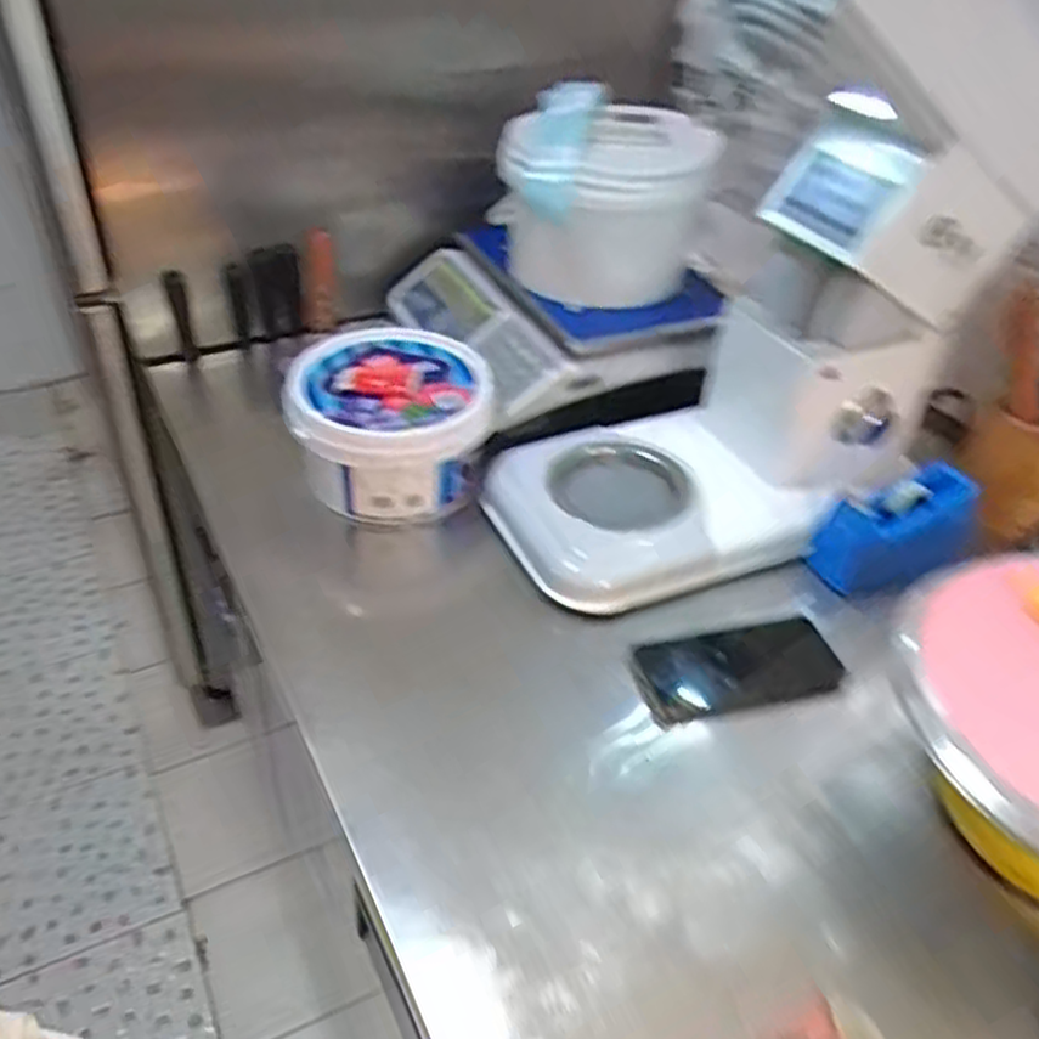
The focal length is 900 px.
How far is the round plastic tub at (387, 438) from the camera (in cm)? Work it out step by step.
Opposite edges: (282, 414), (496, 414)
True size ≈ 22.5 cm
Size in the image = 496 - 282 = 214 px
Depth = focal length × true size / size in the image = 900 × 22.5 / 214 = 94.6 cm
